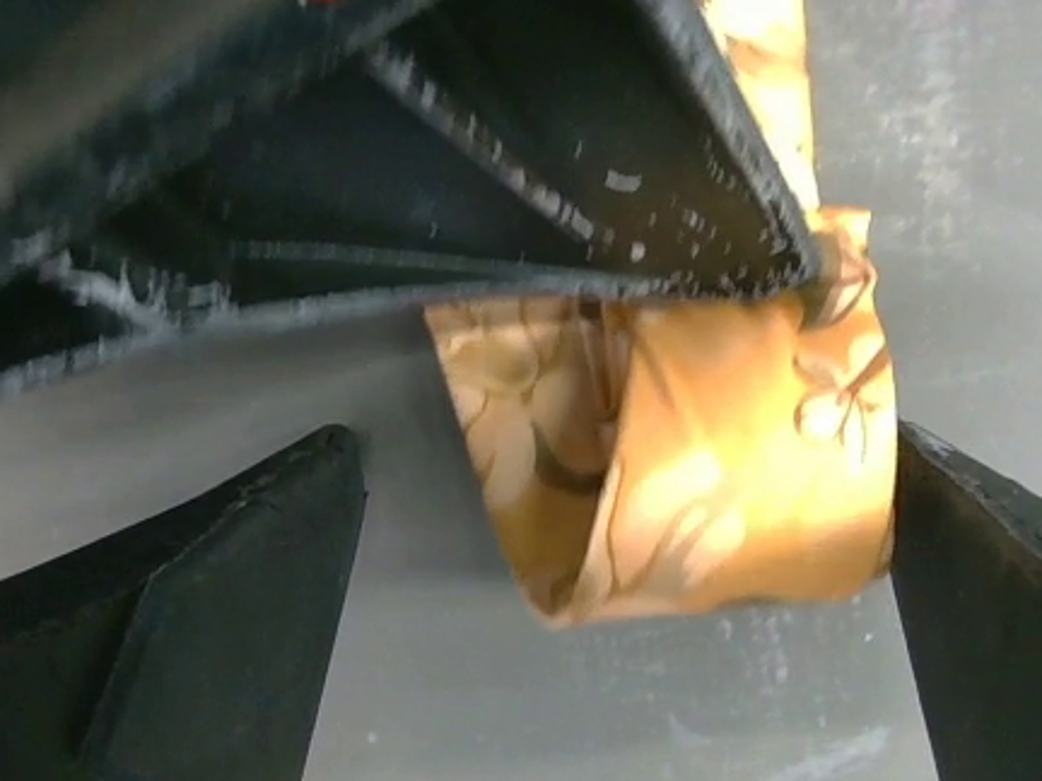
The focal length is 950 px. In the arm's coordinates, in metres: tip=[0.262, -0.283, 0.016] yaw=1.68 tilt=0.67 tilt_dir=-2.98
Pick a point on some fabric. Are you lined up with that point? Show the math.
Fabric: pixel (686, 456)
Spot straight below the gripper: (616, 448)
Offset right in the picture ≈ 0.011 m
Offset up in the picture ≈ 0.008 m
Picture right, in the arm's axes = (cos(yaw), sin(yaw)) = (cos(1.68), sin(1.68)) = (-0.109, 0.994)
Picture up, in the arm's axes = (-sin(yaw), cos(yaw)) = (-0.994, -0.109)
Move = offset right × picture right + offset up × picture up = 0.011 × (-0.109, 0.994) + 0.008 × (-0.994, -0.109) = (-0.009, 0.010) m
New position = tip + move = (0.262, -0.283) + (-0.009, 0.010) = (0.253, -0.273) m
Length of the move = √((-0.009)² + 0.010²) = 0.013 m
Lined up (within 0.02 m)? 0.013 < 0.02, so yes
